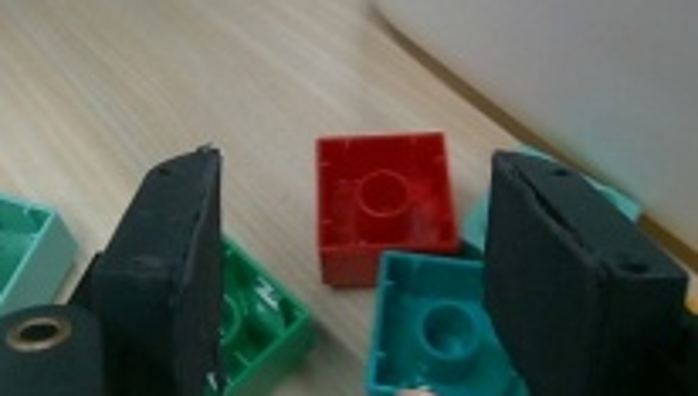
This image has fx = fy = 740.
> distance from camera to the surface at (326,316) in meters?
I'd estimate 0.182m.
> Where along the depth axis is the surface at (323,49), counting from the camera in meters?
Estimated at 0.228m.
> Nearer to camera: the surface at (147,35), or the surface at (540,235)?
Pretty sure it's the surface at (540,235).
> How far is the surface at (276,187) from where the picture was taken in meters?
I'd estimate 0.202m.
